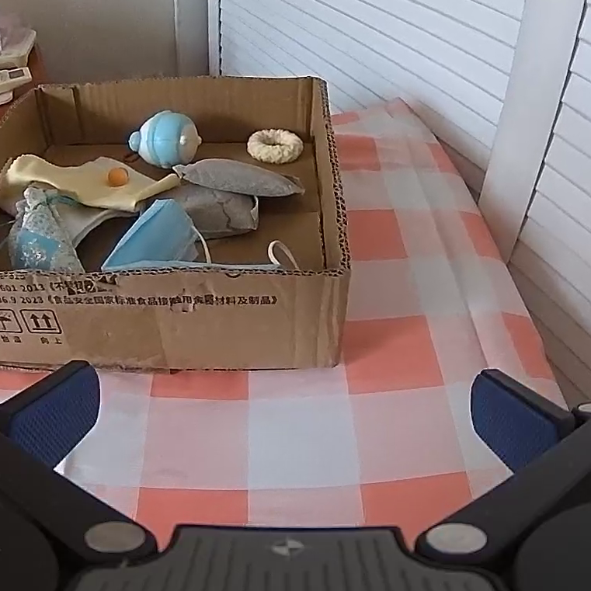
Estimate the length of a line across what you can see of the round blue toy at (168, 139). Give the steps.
Actual size ≈ 4.7 cm
Opposite edges: (146, 162), (190, 118)
Size in the image = √((190 − 146)² + (162 − 118)²) = 62 px
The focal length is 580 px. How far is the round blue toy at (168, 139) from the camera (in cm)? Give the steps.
Distance = focal length × actual size / size in the image = 580 × 4.7 / 62 = 44.0 cm
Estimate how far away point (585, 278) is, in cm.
38.3
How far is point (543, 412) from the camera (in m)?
0.11
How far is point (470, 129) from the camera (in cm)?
51.0
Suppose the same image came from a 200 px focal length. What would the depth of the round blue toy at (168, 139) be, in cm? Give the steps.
Distance = focal length × actual size / size in the image = 200 × 4.7 / 62 = 15.2 cm
